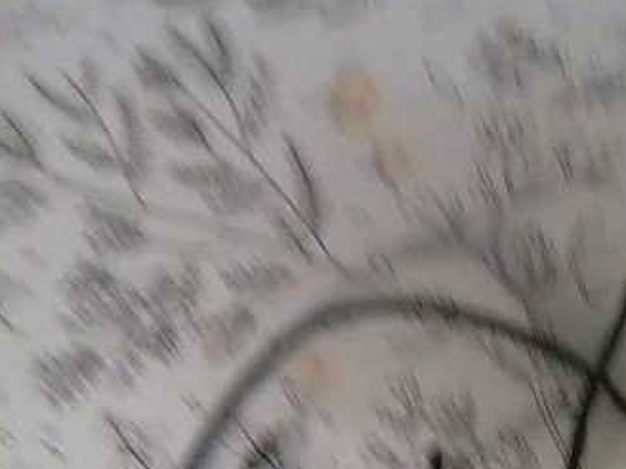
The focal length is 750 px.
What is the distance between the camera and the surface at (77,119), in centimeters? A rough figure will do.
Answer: 20
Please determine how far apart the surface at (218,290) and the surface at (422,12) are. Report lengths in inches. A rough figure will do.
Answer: 3
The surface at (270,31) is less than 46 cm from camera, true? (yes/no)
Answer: yes
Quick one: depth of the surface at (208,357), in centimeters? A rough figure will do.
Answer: 18
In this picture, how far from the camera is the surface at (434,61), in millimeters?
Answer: 183
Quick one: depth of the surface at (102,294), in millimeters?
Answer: 191
